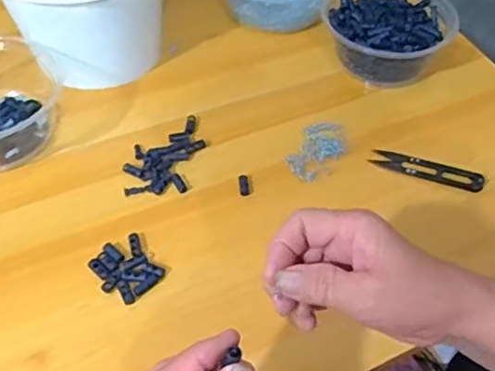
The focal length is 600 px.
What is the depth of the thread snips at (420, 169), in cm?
53.5
